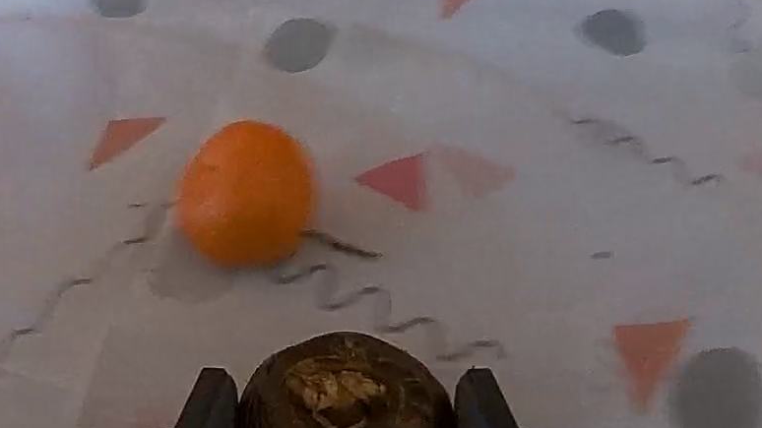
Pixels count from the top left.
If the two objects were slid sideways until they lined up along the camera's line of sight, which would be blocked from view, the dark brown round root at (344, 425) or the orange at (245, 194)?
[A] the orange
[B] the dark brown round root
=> [A] the orange
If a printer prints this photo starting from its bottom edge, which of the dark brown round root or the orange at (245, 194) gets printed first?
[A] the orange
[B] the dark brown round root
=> [B] the dark brown round root
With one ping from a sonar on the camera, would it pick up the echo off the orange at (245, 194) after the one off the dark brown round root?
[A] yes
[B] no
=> [A] yes
